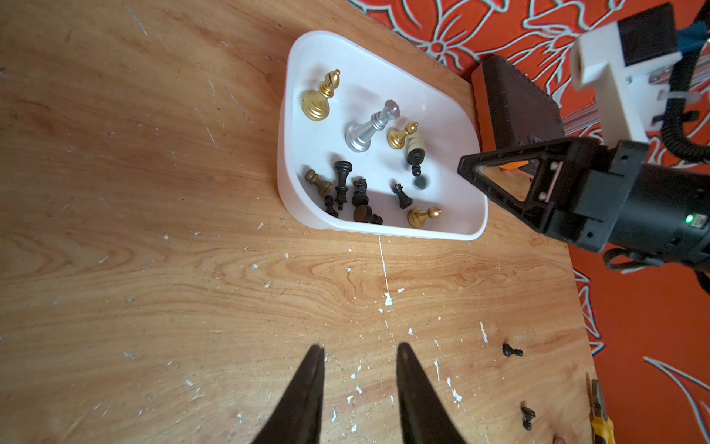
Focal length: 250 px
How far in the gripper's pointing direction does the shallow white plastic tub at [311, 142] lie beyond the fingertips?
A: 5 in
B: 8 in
B
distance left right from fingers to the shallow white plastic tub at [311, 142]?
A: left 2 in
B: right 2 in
A
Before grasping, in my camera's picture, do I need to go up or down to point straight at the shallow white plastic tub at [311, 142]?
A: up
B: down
A
